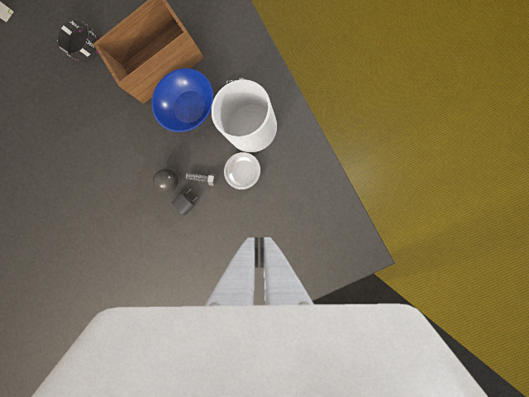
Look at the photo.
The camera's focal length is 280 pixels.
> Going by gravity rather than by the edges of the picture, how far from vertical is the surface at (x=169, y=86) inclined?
approx. 36°
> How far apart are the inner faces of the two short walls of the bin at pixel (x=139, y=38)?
approx. 13.6 centimeters
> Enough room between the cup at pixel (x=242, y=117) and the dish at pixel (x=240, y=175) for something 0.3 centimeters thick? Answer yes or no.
yes
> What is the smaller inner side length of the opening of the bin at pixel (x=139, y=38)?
approx. 8.7 centimeters
